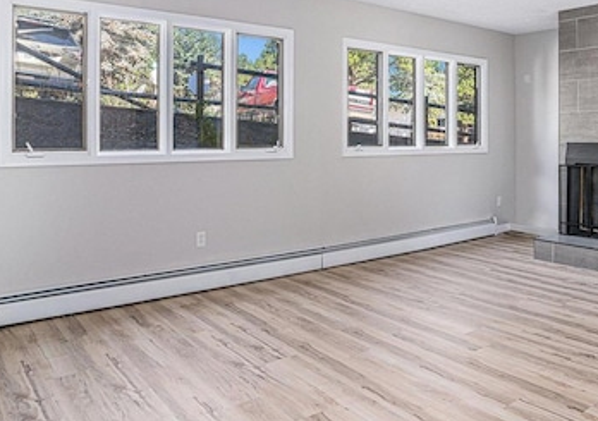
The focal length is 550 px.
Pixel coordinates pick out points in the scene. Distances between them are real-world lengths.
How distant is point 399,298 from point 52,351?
2.27 meters

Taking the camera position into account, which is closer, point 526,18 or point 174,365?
point 174,365

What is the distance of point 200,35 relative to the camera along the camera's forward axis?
4.58 meters

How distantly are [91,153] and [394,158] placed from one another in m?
2.92

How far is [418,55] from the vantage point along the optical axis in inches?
231

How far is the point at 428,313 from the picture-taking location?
3.85 m

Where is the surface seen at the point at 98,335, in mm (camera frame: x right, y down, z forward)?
(-1191, 749, 3743)

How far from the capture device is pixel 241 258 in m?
4.90

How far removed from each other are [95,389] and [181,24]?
2739 millimetres

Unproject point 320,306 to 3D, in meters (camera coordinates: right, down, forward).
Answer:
(0.18, 0.69, 4.13)

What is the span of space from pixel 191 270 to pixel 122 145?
110 centimetres

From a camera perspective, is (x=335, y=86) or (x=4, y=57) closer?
(x=4, y=57)

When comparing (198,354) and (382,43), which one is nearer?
(198,354)

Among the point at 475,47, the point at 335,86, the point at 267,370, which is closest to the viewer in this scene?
the point at 267,370

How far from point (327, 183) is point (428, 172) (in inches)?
55.9

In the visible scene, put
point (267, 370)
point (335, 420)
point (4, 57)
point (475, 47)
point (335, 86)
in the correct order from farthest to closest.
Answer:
point (475, 47)
point (335, 86)
point (4, 57)
point (267, 370)
point (335, 420)

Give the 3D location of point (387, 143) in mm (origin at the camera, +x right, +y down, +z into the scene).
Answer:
(951, -716, 5754)

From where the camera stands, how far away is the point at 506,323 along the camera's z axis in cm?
356

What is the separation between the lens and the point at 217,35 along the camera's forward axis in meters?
4.66

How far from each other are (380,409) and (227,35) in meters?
3.30

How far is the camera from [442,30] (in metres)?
6.02

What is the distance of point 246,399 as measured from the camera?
276 cm

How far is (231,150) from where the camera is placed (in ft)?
15.7
